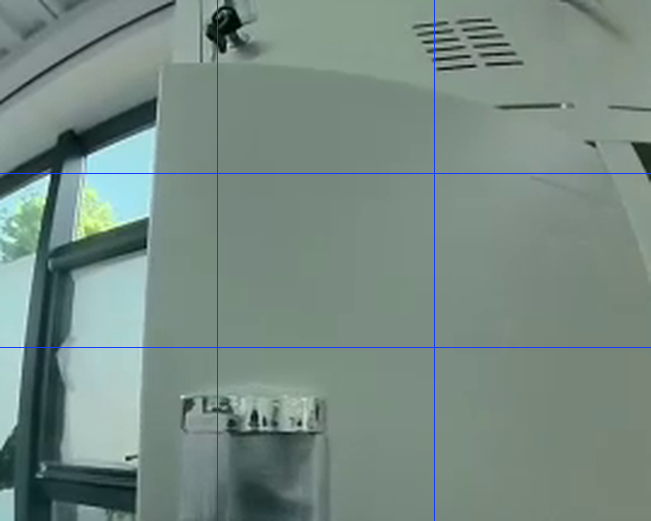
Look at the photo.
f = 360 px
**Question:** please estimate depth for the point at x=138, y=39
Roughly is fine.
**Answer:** The z-distance from the camera to the point at x=138, y=39 is 125 cm.

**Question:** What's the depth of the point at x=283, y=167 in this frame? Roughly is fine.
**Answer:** The depth of the point at x=283, y=167 is 14 cm.

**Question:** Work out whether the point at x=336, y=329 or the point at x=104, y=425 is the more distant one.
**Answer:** Ranking the point at x=336, y=329 and the point at x=104, y=425 by depth, the farther comes out as the point at x=104, y=425.

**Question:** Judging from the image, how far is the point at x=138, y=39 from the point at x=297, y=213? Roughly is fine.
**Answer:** A straight line from the point at x=138, y=39 to the point at x=297, y=213 would be 155 cm long.

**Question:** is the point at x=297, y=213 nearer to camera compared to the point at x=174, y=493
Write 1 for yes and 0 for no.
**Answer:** 0

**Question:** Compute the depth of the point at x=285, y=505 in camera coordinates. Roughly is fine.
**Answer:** The distance between the camera and the point at x=285, y=505 comes out to 10 cm.

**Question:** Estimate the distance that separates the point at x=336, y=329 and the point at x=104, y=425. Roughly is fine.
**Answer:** The 3D distance between the point at x=336, y=329 and the point at x=104, y=425 comes to 117 cm.

